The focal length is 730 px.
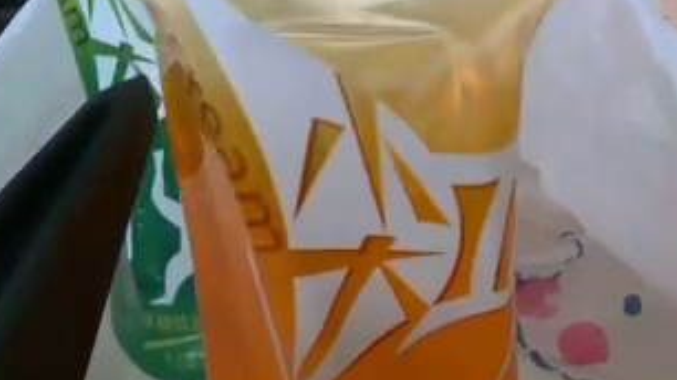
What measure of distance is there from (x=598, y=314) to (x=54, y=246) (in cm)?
21.0

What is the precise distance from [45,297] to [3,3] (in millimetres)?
625

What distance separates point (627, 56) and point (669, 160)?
0.03 m

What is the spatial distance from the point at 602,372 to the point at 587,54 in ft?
0.34

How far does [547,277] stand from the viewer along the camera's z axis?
0.892ft

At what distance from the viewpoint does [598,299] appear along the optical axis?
258 millimetres

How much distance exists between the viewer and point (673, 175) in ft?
0.71

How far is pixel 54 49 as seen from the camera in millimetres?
211

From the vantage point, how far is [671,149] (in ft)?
0.70

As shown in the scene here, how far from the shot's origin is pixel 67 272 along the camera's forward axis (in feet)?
0.30

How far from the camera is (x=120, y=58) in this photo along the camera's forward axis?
6.68 inches

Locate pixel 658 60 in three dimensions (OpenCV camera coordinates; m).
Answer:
(0.097, -0.039, 0.210)

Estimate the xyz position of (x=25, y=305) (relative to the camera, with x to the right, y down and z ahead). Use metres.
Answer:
(-0.033, 0.012, 0.080)

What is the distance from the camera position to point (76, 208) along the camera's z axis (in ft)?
0.30

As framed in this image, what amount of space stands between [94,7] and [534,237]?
19.3 cm

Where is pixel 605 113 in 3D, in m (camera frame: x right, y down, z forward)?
(0.086, -0.024, 0.226)

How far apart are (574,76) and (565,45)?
0.41 inches

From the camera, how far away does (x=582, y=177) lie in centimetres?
24.3
